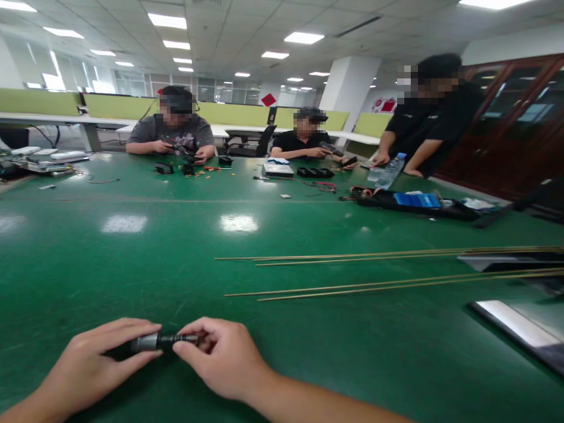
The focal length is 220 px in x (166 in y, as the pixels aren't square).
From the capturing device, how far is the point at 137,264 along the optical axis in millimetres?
444

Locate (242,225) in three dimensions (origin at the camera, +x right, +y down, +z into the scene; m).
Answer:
(-0.124, 0.056, 0.675)

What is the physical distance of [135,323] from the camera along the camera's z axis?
276 millimetres

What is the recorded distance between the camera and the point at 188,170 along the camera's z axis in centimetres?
105.7

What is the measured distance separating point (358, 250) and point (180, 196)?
25.04 inches

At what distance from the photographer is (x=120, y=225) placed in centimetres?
55.9

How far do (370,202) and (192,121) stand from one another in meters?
1.26

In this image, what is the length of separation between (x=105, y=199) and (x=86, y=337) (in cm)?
65.3

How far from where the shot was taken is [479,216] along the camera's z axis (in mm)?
1054

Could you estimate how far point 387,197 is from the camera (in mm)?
1037

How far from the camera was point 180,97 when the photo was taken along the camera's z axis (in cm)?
132.9

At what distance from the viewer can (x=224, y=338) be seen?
28.4 cm

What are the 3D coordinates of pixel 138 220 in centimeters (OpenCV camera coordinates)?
(-42.7, 3.8, 59.5)

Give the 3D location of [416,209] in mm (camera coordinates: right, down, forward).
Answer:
(507, -16, 1017)

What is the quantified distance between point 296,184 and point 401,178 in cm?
85.8

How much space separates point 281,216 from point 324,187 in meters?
0.45

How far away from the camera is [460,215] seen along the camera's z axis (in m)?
1.04
